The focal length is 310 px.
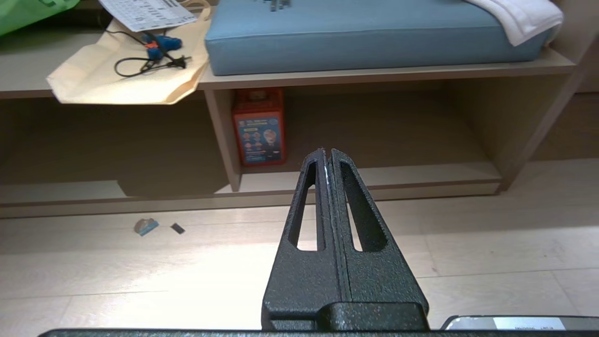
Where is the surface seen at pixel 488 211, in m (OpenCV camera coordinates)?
(0.553, 0.121, 0.899)

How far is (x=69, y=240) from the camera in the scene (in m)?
0.854

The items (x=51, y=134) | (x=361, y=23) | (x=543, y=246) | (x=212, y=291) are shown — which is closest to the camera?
(x=361, y=23)

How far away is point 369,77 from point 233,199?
50.7 cm

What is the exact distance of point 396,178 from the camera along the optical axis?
35.35 inches

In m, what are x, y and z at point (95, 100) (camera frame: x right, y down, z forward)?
(-0.400, -0.135, 0.581)

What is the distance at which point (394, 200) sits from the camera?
0.936m

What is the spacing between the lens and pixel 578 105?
4.090ft

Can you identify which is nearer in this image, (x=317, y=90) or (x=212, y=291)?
(x=212, y=291)

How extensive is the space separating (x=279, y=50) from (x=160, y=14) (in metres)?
0.450

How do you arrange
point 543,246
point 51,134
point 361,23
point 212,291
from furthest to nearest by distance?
point 51,134 > point 543,246 > point 212,291 > point 361,23

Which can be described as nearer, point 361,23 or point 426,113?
point 361,23

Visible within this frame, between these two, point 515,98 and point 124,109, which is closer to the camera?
point 515,98

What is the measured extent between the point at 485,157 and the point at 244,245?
779 mm

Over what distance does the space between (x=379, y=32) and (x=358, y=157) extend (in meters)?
0.429

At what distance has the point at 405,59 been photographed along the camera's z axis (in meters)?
0.638

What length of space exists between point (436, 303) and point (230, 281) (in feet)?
1.650

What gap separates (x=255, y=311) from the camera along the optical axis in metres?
0.707

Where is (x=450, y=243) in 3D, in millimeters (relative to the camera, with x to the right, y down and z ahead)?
(408, 199, 830)

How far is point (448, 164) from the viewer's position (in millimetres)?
933

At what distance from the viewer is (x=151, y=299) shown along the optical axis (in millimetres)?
734

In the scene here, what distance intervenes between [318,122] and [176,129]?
507mm

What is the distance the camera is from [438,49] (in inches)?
24.75
